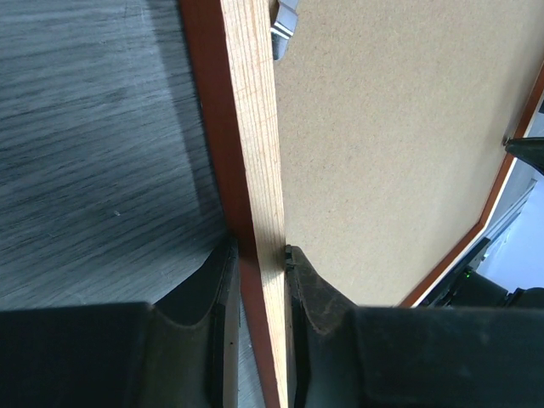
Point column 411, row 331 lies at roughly 3.3 cm from the camera.
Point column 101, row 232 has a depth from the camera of 10.9 cm.
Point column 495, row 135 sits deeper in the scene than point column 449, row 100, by 10.1 cm.
